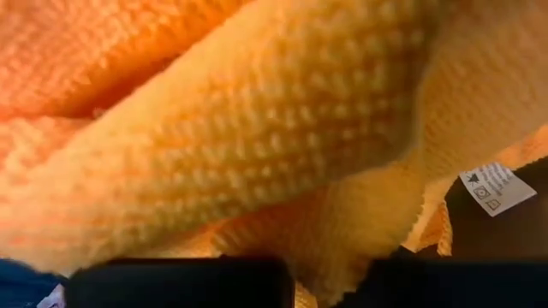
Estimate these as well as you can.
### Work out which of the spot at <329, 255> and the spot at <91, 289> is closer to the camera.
the spot at <91, 289>

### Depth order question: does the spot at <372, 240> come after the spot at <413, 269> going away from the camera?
Yep

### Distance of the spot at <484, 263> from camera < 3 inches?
Yep

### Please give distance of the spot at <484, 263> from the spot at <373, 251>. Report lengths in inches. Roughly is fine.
That's roughly 1 inch.

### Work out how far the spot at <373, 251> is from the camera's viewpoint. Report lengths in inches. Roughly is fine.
It's 2 inches away.

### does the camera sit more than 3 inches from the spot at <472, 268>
Nope

